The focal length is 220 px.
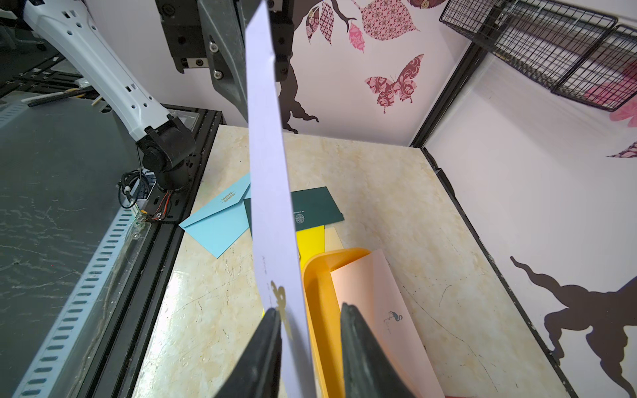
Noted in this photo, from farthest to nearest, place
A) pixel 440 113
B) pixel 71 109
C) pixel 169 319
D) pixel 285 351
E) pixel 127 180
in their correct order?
pixel 440 113 > pixel 71 109 > pixel 127 180 > pixel 169 319 > pixel 285 351

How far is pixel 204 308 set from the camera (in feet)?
1.219

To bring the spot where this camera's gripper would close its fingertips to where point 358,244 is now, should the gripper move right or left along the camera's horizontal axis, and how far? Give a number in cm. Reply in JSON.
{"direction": "right", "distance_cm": 10.7}

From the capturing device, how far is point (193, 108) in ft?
2.351

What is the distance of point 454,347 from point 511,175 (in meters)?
0.415

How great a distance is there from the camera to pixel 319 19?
58.0cm

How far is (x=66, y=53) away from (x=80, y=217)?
267 millimetres

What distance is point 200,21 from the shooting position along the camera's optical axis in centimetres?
16.4

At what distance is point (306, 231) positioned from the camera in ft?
1.643

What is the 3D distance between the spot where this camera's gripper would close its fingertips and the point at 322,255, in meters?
0.309

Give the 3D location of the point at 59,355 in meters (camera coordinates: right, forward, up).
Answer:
(-0.340, 0.302, -0.208)

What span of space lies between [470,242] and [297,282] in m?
0.648

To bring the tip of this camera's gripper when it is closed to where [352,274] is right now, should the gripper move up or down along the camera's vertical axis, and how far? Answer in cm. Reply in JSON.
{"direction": "down", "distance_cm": 9.3}

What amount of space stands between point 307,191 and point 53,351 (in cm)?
48.4

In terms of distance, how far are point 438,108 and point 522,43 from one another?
281 millimetres

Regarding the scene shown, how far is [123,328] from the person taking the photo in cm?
33.5

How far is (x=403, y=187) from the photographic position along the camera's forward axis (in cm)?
66.1

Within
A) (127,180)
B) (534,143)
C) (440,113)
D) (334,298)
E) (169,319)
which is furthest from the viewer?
(440,113)

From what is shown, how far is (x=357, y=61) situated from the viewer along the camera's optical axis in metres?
0.655

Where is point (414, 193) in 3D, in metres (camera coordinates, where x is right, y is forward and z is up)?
(0.305, 0.653, -0.005)

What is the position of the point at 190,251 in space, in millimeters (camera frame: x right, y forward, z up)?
(-230, 428, -107)

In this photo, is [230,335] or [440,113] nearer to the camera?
[230,335]

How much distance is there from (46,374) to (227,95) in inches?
16.30

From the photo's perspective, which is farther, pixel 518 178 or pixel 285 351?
pixel 518 178

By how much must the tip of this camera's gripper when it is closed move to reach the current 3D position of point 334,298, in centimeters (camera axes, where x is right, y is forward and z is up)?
(4.3, 32.2, -13.6)

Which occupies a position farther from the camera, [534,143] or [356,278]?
[534,143]

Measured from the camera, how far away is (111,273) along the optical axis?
374 millimetres
